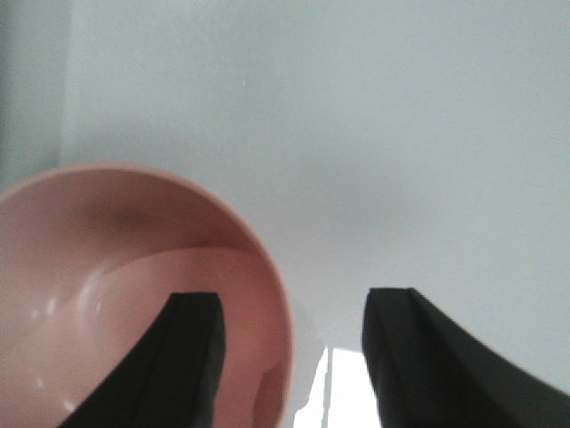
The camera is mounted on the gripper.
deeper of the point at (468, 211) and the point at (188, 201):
point at (468, 211)
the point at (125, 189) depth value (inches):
7
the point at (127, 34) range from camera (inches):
8
